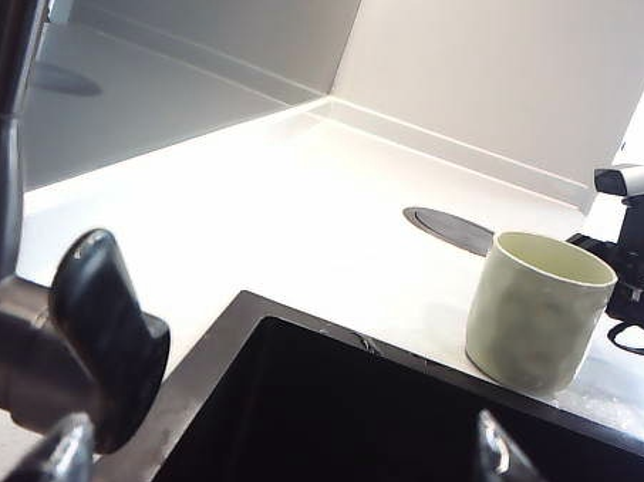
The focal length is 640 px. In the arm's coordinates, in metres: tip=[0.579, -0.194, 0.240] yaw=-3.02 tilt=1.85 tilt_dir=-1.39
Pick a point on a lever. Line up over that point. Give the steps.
Lever: at (111, 330)
Spot straight below the gripper: below the image
Gap right in the image ~ -0.043 m
Gap up in the image ~ 0.058 m
Image right, in the arm's axes = (cos(yaw), sin(yaw)) = (cos(-3.02), sin(-3.02)) = (-0.993, -0.121)
Image up, in the arm's axes = (-sin(yaw), cos(yaw)) = (0.121, -0.993)
Move = gap right * image right + gap up * image up = -0.043 * (-0.993, -0.121) + 0.058 * (0.121, -0.993) = (0.050, -0.052) m
Target = tip + move = (0.579, -0.194) + (0.050, -0.052) = (0.629, -0.246) m
Length of the move = sqrt(0.050**2 + (-0.052)**2) = 0.072 m
Already lined up (within 0.02 m)? 0.072 >= 0.02, so no
